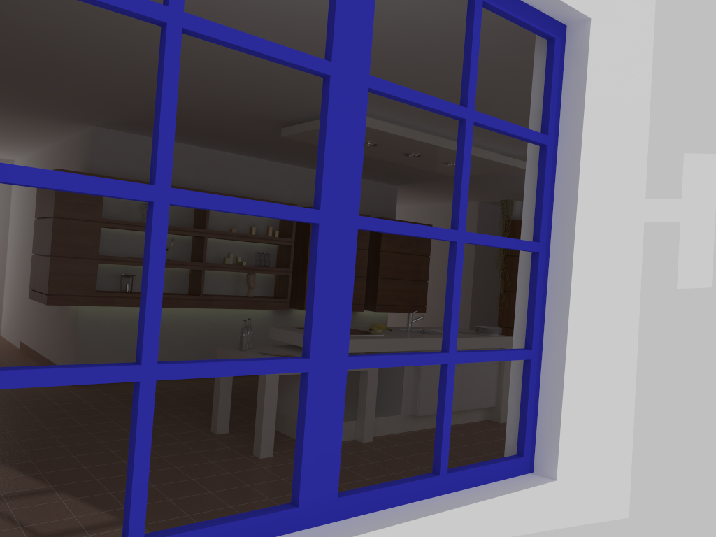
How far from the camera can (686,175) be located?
2384 mm

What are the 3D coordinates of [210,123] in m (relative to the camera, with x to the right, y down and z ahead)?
(-1.29, -1.27, 5.44)

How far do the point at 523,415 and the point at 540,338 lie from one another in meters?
0.25

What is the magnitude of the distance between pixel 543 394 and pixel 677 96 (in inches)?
49.0

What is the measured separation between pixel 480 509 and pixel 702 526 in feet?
5.04

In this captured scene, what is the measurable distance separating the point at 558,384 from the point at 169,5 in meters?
1.50

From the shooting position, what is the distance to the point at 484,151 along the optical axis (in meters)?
5.36

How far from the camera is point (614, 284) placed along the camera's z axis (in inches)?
81.9

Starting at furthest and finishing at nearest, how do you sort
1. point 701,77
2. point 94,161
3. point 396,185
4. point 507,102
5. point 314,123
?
point 396,185 → point 94,161 → point 314,123 → point 507,102 → point 701,77

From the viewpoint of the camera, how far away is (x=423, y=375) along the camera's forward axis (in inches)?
201

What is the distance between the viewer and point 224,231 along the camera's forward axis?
6.45 metres

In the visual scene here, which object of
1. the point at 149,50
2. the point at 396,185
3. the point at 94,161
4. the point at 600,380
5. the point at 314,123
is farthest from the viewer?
the point at 396,185

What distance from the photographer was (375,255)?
311 inches

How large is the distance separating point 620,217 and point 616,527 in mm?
1079

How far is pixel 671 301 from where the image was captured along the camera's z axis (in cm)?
235

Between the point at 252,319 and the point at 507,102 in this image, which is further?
the point at 252,319

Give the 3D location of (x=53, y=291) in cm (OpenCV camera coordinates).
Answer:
(-267, 21, 545)

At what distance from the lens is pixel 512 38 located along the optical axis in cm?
303

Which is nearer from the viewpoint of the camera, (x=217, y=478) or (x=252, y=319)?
(x=217, y=478)

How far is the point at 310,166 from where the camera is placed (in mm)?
7341

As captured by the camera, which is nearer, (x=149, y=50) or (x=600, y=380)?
(x=600, y=380)

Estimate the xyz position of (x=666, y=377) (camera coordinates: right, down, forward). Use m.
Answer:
(1.17, 0.41, 2.35)

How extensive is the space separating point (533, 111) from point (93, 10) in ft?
7.49
